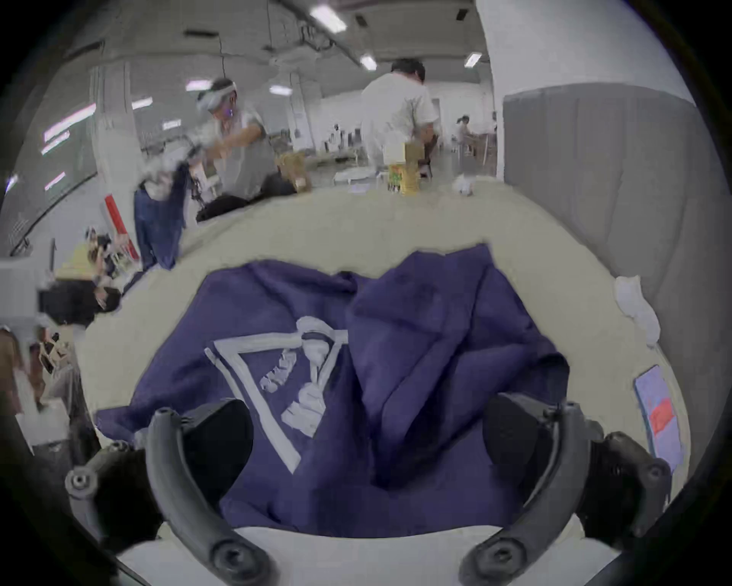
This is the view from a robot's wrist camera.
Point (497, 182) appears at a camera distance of 71 cm.
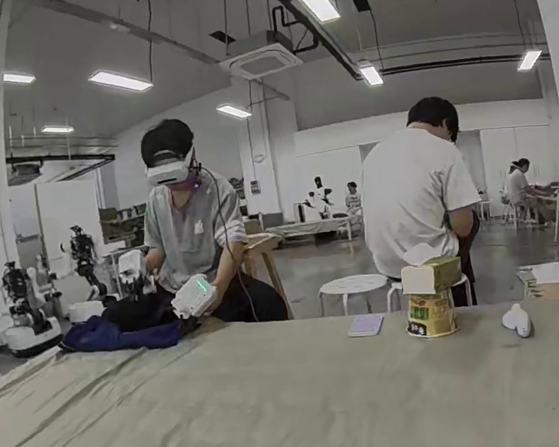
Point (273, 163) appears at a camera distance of 950 cm.
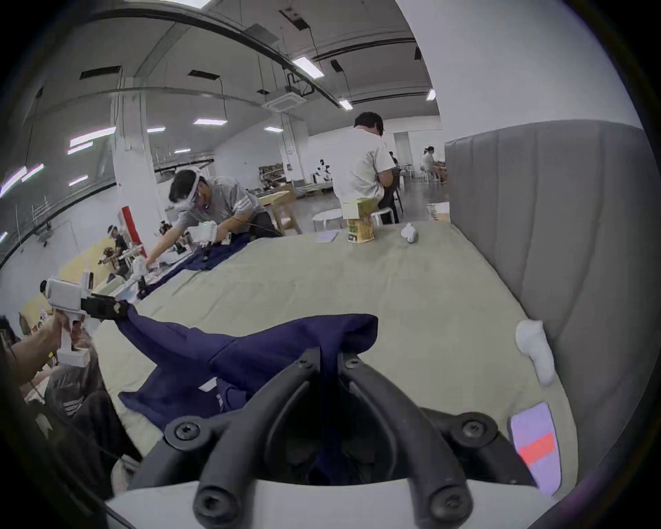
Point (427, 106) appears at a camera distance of 570 cm.
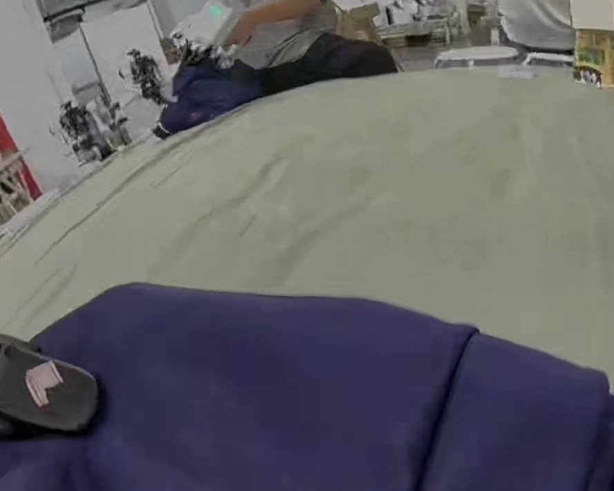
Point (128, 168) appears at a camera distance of 87 cm.
